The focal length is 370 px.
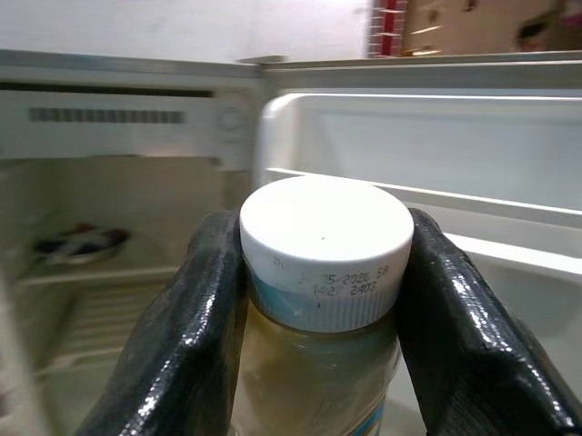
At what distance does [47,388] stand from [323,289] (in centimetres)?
74.2

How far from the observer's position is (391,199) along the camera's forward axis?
0.086 m

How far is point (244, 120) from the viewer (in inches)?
23.30

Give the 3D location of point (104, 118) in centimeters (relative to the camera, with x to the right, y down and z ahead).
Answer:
(-28.4, -14.7, 55.2)

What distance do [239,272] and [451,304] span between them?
0.039m

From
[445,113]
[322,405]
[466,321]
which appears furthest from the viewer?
[445,113]

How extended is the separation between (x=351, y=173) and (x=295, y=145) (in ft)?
0.243

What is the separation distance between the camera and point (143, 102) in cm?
55.7

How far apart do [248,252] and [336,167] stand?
0.376 meters

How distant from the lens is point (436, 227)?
3.26 inches

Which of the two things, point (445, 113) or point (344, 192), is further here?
point (445, 113)

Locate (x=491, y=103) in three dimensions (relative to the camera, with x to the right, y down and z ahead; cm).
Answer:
(18.3, -10.2, 33.1)

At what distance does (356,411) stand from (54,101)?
0.605 m

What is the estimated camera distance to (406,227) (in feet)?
0.245

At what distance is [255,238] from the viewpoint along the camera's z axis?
0.071m

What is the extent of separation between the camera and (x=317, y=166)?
449mm

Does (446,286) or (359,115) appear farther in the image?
(359,115)

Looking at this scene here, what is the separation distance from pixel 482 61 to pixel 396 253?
0.350m

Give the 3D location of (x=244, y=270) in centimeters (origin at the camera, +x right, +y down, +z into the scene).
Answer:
(-1.0, 1.1, 7.5)

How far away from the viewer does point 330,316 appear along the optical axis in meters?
0.070

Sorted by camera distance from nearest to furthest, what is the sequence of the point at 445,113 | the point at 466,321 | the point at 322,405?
the point at 466,321 < the point at 322,405 < the point at 445,113

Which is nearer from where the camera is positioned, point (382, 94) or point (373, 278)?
point (373, 278)

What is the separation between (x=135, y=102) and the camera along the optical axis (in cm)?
55.5
